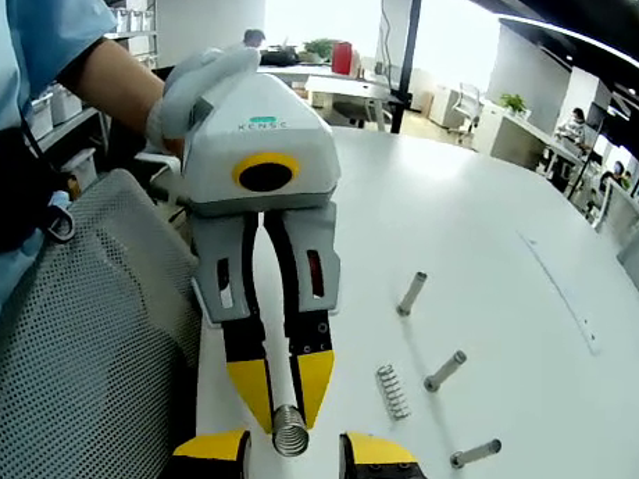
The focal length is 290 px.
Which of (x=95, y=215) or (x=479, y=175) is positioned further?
(x=479, y=175)

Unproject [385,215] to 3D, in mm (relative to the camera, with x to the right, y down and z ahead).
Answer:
(104, -39, 461)

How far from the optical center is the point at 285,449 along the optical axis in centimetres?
11.5

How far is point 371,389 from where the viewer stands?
0.238 meters

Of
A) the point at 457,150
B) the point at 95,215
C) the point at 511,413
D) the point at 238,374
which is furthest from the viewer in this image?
the point at 457,150

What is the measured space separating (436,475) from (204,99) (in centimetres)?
30.6

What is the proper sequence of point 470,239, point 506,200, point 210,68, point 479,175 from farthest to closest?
point 479,175 → point 506,200 → point 470,239 → point 210,68

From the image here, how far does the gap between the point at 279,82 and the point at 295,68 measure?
2749 mm

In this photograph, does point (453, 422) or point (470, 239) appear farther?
point (470, 239)

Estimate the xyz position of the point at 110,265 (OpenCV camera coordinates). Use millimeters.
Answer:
(-178, 16, 207)

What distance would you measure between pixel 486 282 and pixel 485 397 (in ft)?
0.599

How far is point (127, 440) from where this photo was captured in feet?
0.490

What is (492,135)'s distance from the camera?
2.991 m

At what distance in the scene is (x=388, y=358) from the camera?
0.266 m

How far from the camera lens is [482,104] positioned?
10.481ft

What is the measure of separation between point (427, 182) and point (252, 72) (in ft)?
1.778

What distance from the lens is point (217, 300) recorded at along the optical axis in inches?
5.79

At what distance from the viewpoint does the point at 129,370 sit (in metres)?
0.189

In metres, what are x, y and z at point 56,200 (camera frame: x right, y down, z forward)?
(-0.207, -0.044, 0.166)

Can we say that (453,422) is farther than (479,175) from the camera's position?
No

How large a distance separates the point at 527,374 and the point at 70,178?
2303 millimetres

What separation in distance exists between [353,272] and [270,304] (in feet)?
0.362

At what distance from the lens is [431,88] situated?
3.941 m
